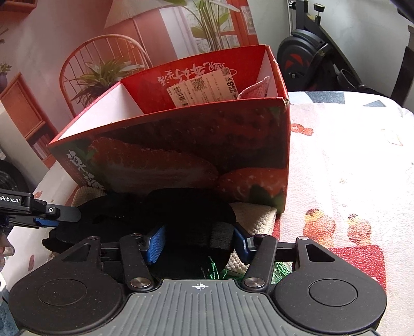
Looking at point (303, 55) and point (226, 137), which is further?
point (303, 55)

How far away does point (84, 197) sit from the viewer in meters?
0.253

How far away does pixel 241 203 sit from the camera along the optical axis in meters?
0.189

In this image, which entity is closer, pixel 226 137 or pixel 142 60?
pixel 226 137

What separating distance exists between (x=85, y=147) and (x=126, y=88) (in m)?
0.246

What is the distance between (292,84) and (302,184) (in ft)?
3.438

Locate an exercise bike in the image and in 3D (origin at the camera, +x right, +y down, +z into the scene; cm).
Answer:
(310, 59), at (57.2, -61.1, 71.1)

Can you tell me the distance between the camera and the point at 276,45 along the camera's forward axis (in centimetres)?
98.8

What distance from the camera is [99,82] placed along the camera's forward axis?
68.1 cm

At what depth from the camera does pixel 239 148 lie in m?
0.142

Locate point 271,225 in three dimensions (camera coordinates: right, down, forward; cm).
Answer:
(6.9, 4.1, 16.8)

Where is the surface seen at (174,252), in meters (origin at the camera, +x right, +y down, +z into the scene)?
(-0.018, 0.056, 0.144)

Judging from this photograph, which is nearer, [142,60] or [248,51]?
[248,51]

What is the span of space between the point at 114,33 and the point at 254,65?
0.651m

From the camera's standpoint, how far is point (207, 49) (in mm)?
701

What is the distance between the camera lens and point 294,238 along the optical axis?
0.561 feet

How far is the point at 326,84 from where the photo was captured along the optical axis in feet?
2.340

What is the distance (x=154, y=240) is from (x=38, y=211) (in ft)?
0.511
